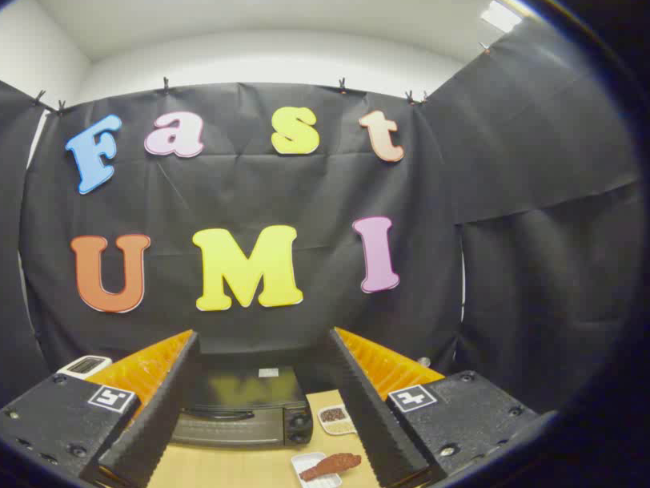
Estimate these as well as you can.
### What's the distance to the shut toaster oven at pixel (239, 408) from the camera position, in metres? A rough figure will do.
0.40 m.

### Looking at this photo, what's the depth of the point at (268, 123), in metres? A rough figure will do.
0.91 m.

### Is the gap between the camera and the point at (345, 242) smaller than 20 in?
Nope.

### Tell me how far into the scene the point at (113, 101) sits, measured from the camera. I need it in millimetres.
701 mm.

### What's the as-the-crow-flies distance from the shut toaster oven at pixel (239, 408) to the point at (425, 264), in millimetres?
865 mm.

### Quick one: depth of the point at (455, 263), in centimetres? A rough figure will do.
105 cm.

